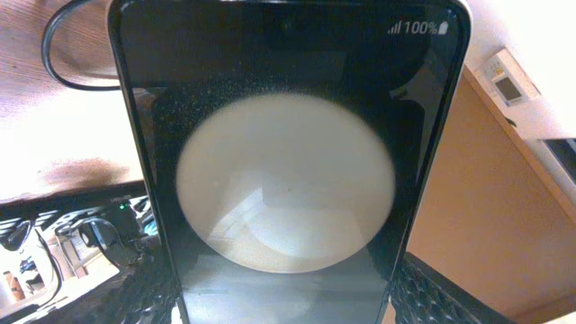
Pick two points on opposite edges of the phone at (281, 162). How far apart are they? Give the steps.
Actual span ≈ 7.3 cm
Edge pixels: (141, 162), (431, 162)
Span in the image = 431 - 141 = 290 px
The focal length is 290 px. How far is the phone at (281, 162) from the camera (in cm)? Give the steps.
Distance from the camera = focal length × actual span / span in the image = 290 × 7.3 / 290 = 7.3 cm
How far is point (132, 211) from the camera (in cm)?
52.9
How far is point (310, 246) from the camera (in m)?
0.086
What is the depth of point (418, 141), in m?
0.071
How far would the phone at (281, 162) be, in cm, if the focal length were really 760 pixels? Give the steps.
Distance from the camera = focal length × actual span / span in the image = 760 × 7.3 / 290 = 19.1 cm
